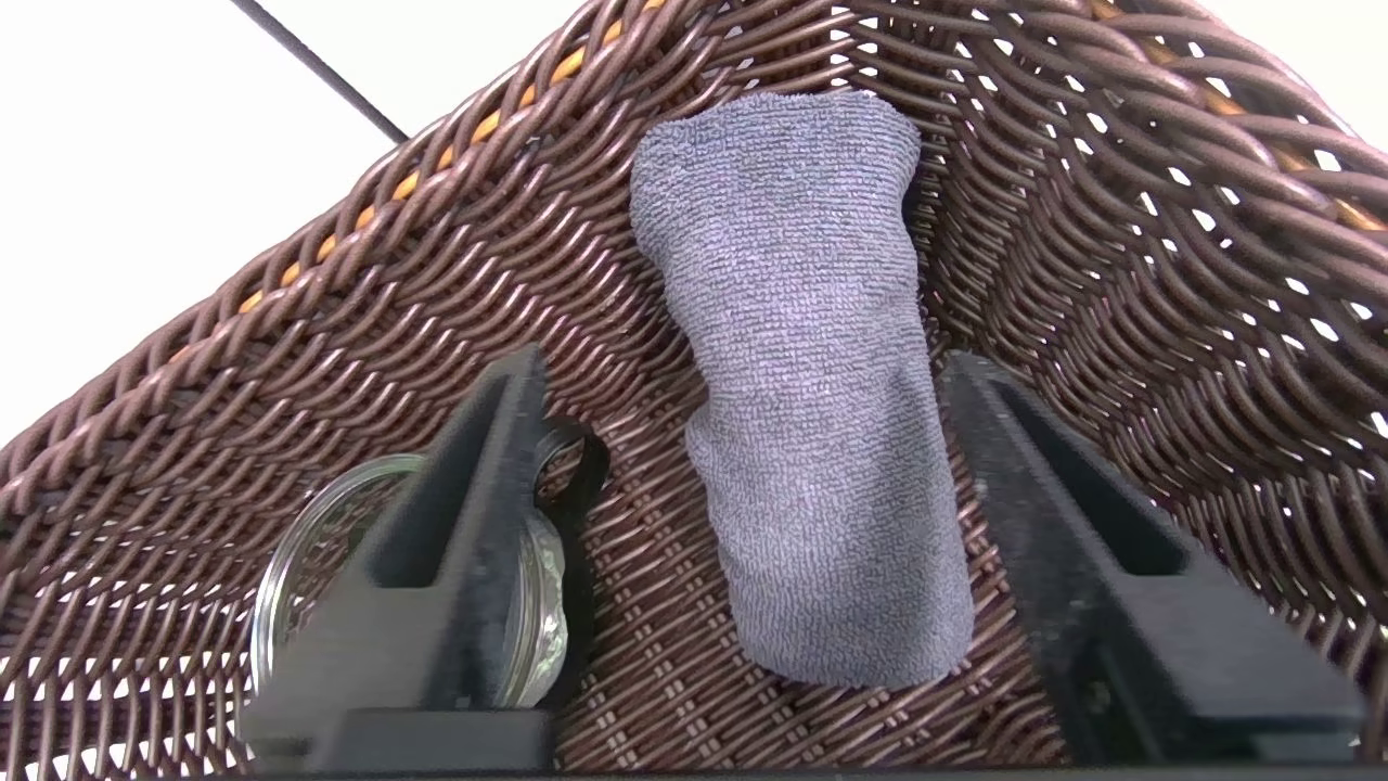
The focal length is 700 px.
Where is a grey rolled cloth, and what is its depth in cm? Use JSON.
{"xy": [808, 402], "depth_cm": 13.8}
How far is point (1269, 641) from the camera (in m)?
0.071
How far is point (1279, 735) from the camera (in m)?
0.065
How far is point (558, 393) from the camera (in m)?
0.207
